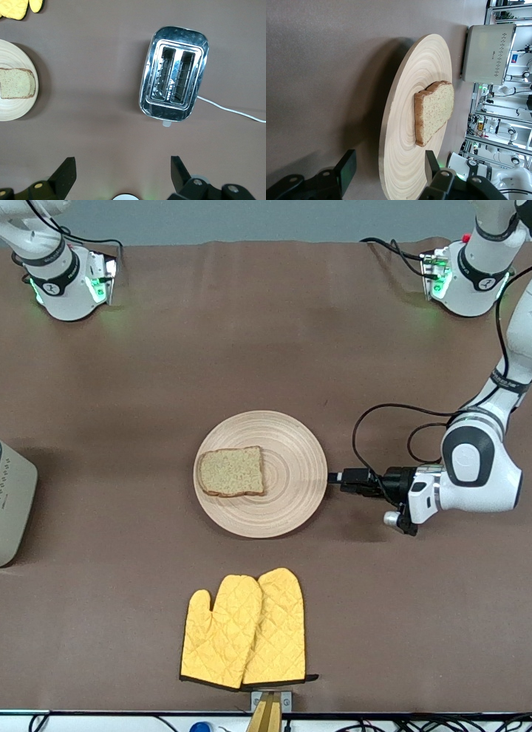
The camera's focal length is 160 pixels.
how far is the toast at (434, 110) in front of gripper along the direction its pointing
Answer in a sentence.
The approach depth from the fingertips to the toast at (434, 110) is about 178 millimetres.
I'm trying to aim at the plate at (424, 62) — tell me the sideways and up/down shift. Answer in a sentence.
In its own frame, the gripper should go toward the plate at (424, 62) by 52 millimetres right and 120 millimetres up.
State whether the toast at (434, 110) appears left or right of the gripper. Answer in a sentence.
The lateral correction needed for the toast at (434, 110) is to the right.
How far is the plate at (424, 62) in front of your fingers, counting only the direction they point? Answer in a sentence.
Only counting the approach direction, the plate at (424, 62) is forward of the fingertip plane by 130 millimetres.
